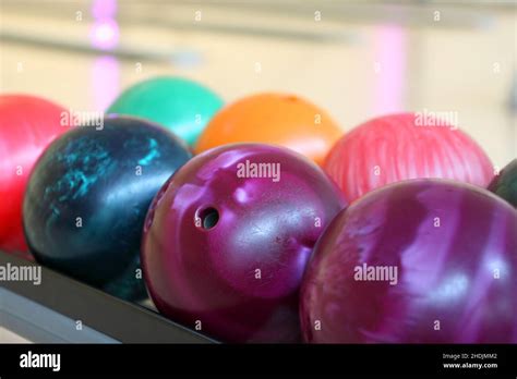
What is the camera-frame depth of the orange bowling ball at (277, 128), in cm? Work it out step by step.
Edges: (208, 122), (341, 133)
Physical size parallel to the image plane ≈ 17.2 cm
Apparent size = √((341 − 208)² + (133 − 122)²) = 133 px
Focal length ≈ 1320 px
Depth = focal length × physical size / apparent size = 1320 × 17.2 / 133 = 170.7 cm
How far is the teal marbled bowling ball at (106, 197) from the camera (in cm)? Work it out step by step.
Edges: (131, 117), (79, 281)
Physical size parallel to the image plane ≈ 19.9 cm
Apparent size = √((131 − 79)² + (281 − 117)²) = 172 px
Depth = focal length × physical size / apparent size = 1320 × 19.9 / 172 = 152.7 cm
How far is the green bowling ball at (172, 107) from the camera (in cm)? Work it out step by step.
Edges: (106, 112), (224, 102)
Physical size parallel to the image plane ≈ 16.9 cm
Apparent size = √((224 − 106)² + (112 − 102)²) = 118 px
Depth = focal length × physical size / apparent size = 1320 × 16.9 / 118 = 189.1 cm
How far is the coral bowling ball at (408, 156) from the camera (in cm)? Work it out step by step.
Edges: (323, 167), (485, 151)
Physical size parallel to the image plane ≈ 19.3 cm
Apparent size = √((485 − 323)² + (167 − 151)²) = 163 px
Depth = focal length × physical size / apparent size = 1320 × 19.3 / 163 = 156.3 cm
